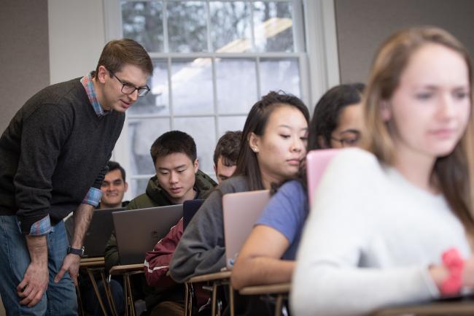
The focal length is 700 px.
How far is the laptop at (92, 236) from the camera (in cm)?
379.5
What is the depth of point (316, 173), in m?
1.560
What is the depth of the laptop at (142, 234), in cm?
317.0
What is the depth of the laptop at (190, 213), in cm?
275.6
